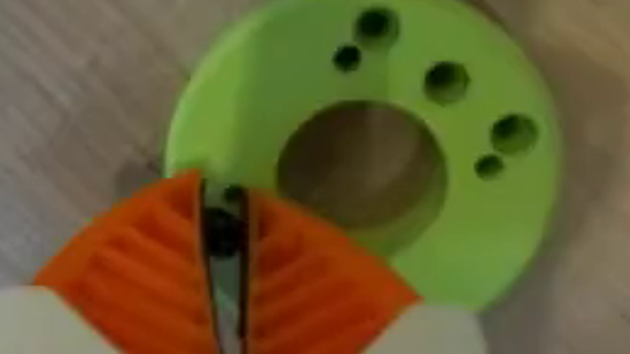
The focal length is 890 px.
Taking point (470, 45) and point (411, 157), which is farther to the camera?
point (411, 157)

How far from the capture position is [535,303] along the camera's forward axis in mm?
235

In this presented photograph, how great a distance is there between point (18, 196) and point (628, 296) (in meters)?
0.156

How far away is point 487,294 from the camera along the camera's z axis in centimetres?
21.9

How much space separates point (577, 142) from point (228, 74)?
8.7cm

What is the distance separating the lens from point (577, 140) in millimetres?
221

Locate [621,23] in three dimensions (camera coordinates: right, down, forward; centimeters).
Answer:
(6.9, -3.5, 21.3)

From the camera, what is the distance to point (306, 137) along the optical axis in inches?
8.50

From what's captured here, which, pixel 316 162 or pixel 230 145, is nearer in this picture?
pixel 230 145

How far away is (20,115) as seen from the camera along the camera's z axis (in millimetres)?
214

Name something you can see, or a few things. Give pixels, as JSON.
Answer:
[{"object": "green ring-shaped disc", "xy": [272, 115]}]

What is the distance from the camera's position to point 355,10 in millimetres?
203

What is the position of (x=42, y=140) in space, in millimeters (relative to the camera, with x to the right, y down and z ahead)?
(-68, -9, 216)

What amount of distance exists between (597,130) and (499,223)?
0.032 metres

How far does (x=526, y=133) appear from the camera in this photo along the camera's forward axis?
20.3cm

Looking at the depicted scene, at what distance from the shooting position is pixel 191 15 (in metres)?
0.208

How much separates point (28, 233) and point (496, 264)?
0.384 feet
